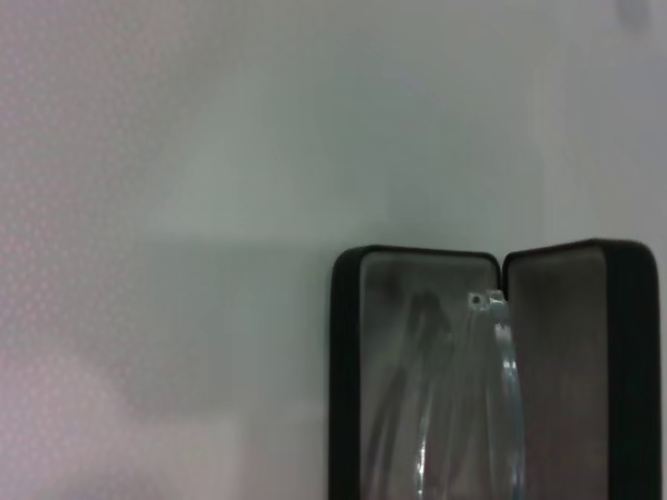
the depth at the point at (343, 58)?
Looks like 21.3 cm.
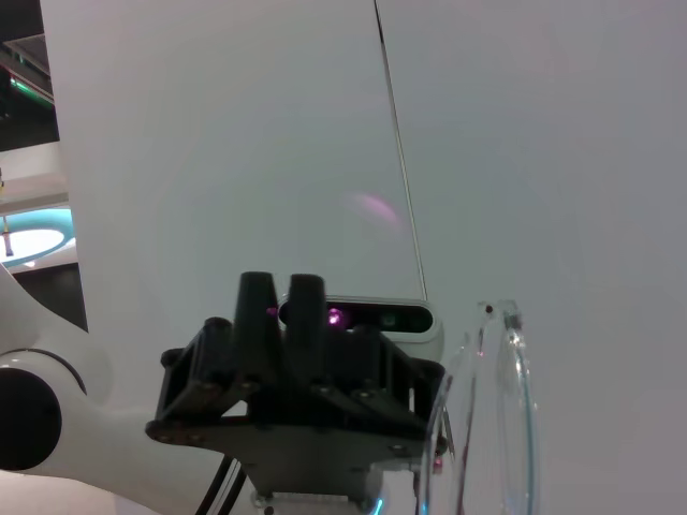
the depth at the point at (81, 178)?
Looks like 75.7 cm.
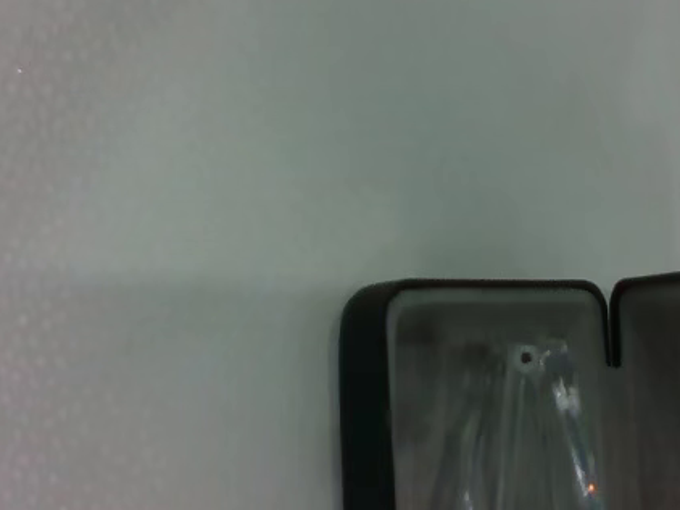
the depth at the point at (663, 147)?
Looks like 26.4 cm.
